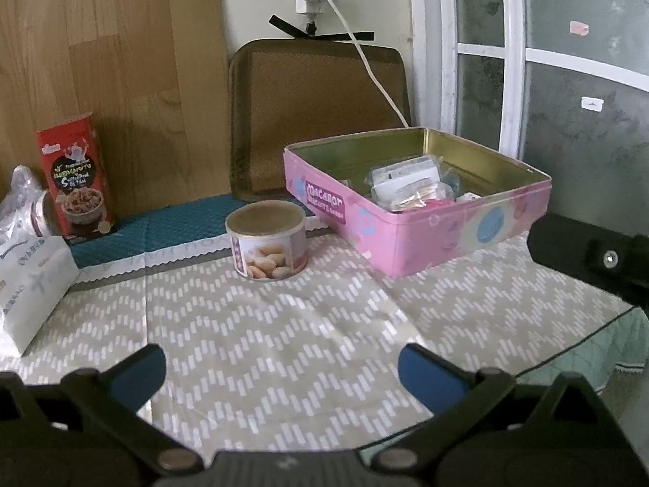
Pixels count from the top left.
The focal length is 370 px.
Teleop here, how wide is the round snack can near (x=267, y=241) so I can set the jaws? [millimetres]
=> I'd put it at 74 millimetres.
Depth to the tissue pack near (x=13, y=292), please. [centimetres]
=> 29.2 centimetres, roughly.
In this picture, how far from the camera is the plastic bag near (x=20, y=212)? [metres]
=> Roughly 0.463 metres.
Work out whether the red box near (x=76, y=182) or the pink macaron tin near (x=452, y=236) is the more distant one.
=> The red box is the farther one.
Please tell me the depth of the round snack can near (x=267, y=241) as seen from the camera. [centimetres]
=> Close to 34.7 centimetres.
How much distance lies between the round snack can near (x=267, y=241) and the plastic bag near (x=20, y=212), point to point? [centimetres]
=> Best guess: 41.3 centimetres.
